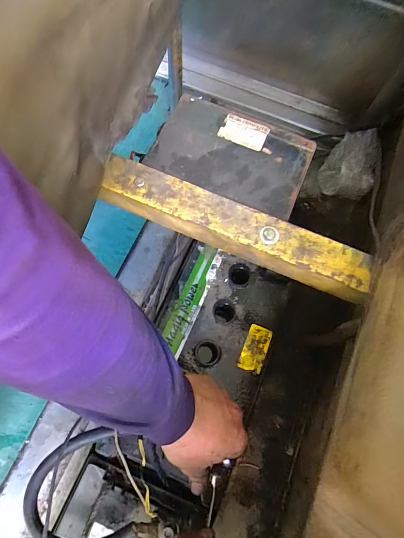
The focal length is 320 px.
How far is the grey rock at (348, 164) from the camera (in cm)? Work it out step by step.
Endpoints: (348, 132), (349, 199)
True size ≈ 12.3 cm
Apparent size = sqrt((349 - 348)^2 + (199 - 132)^2) = 67 px
Distance = focal length * true size / apparent size = 320 * 12.3 / 67 = 58.7 cm
